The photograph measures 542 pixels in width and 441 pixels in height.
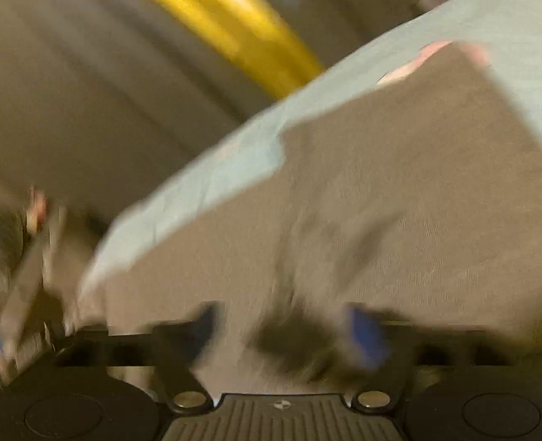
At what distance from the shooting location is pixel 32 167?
1465mm

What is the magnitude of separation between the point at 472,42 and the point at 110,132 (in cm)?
149.6

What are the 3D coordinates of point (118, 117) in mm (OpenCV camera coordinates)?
(-717, -488, 1295)

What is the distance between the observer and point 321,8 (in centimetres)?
93.4

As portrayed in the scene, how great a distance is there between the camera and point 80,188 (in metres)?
1.584

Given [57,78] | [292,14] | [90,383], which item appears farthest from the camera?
[57,78]

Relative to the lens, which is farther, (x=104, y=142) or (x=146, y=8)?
(x=104, y=142)

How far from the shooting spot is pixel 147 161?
1.472 meters

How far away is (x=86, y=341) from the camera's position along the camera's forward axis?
7.7cm

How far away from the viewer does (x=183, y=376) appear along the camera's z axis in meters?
0.064

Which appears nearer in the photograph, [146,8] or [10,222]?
[146,8]

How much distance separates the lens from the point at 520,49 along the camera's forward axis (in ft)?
0.685

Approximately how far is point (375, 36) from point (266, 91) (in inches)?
19.79

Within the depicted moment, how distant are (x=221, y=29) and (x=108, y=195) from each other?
1095 millimetres

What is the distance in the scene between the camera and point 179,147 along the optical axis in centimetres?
141.7

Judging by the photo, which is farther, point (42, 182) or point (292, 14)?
point (42, 182)

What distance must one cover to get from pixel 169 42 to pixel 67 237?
1.119 m

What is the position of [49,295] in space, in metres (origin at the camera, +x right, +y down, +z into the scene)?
(-1.252, 0.399, 1.407)

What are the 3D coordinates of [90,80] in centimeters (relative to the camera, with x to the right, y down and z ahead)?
(-81.9, -64.2, 114.9)

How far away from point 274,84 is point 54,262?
1373 millimetres

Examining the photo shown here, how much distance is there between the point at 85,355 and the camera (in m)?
0.072

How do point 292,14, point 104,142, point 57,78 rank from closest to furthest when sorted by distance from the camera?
point 292,14 → point 57,78 → point 104,142

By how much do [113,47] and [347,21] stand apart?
3.113ft
